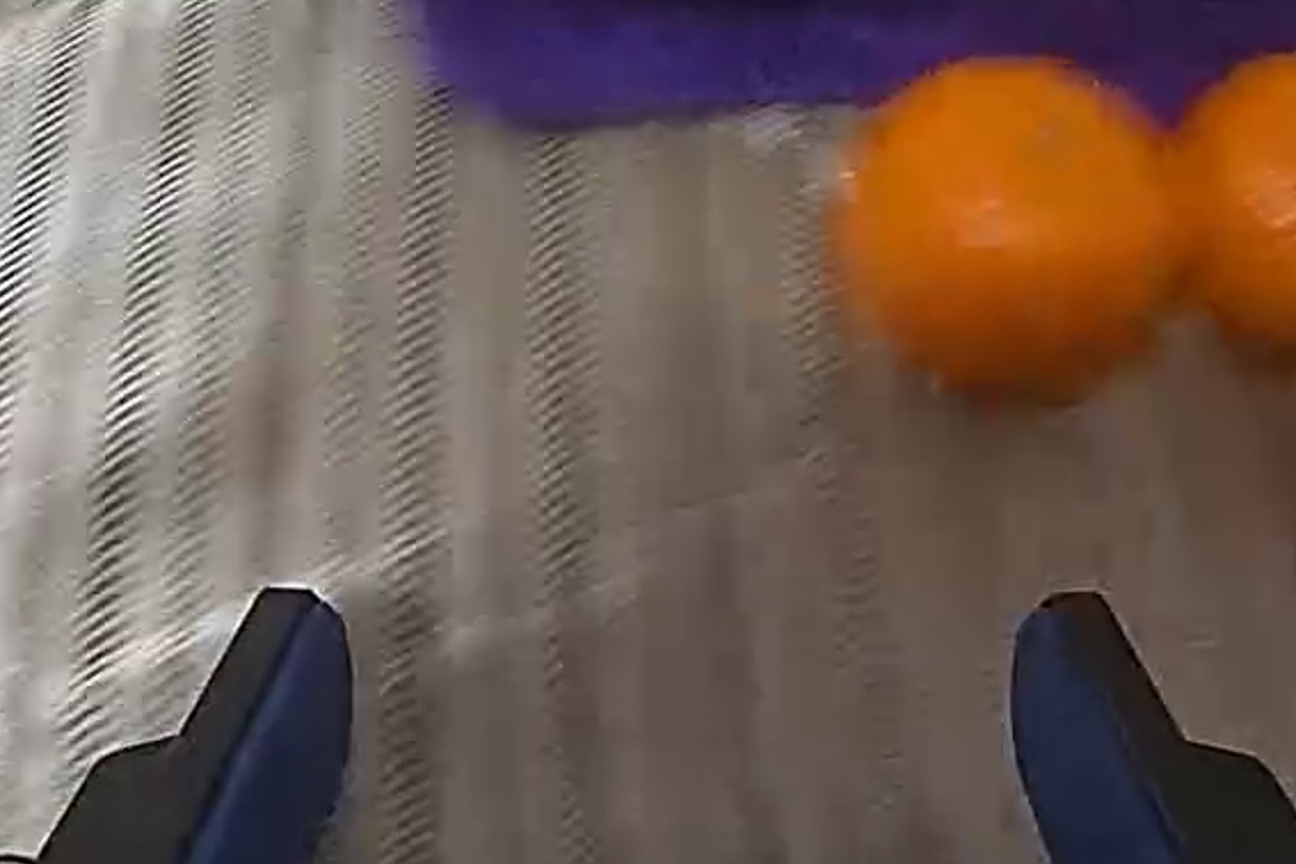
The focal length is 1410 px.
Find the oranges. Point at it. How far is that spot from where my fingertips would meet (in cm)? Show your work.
Where the fingertips would meet: pixel (684, 625), depth ≈ 13.1 cm
Oranges: pixel (1009, 220), depth ≈ 14.7 cm
Ahead = object depth - fingertip depth = 14.7 - 13.1 = 1.6 cm
Right of the fingertips ≈ 3.4 cm
Down from the fingertips ≈ -3.9 cm
Total distance = √(ahead² + right² + down²) = √(1.6² + 3.4² + (-3.9)²) = 5.4 cm
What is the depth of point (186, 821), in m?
0.081
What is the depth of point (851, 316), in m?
0.167
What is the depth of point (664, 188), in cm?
17.2
